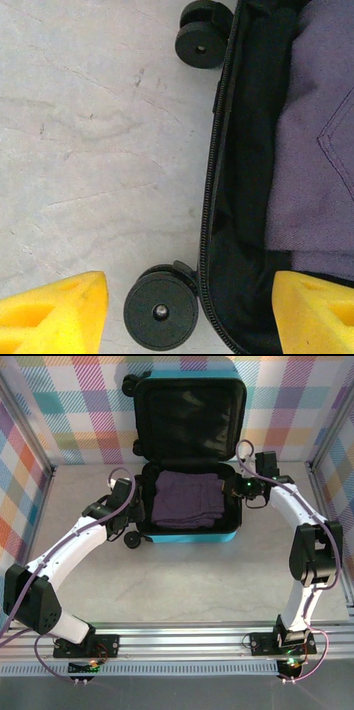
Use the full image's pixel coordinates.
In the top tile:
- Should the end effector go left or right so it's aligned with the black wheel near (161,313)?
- That's left.
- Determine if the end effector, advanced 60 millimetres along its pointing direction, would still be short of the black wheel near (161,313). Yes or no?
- yes
